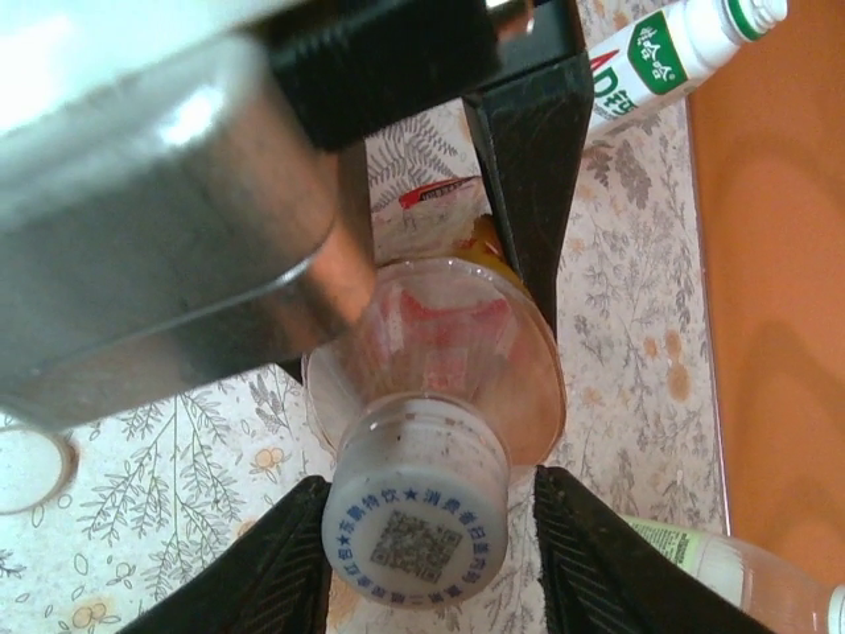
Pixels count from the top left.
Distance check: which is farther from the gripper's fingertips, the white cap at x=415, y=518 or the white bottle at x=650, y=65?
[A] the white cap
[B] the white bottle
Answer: [B] the white bottle
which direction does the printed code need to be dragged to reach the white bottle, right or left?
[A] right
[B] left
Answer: [A] right
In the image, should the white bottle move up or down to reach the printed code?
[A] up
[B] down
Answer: [B] down
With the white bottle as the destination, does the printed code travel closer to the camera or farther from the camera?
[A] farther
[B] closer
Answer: [A] farther
